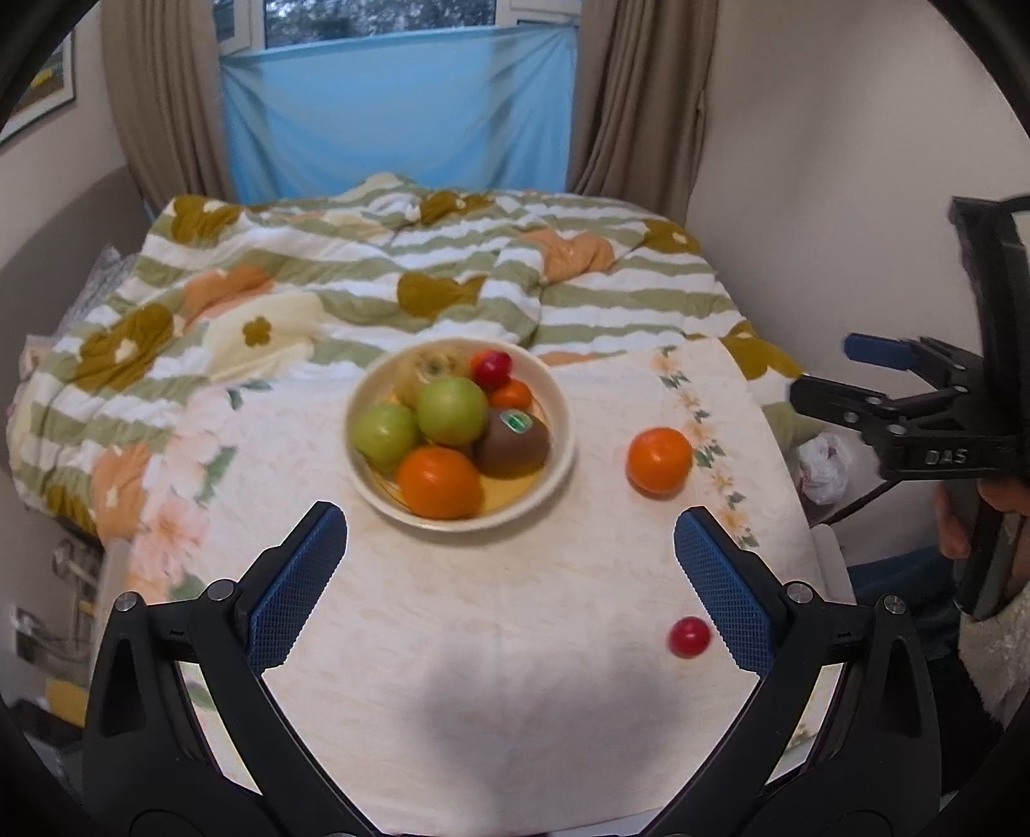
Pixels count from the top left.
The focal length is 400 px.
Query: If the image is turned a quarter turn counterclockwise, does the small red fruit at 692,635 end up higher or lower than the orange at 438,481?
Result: higher
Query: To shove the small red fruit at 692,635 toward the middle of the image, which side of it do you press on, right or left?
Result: right
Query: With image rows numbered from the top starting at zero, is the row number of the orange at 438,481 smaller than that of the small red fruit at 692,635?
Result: yes
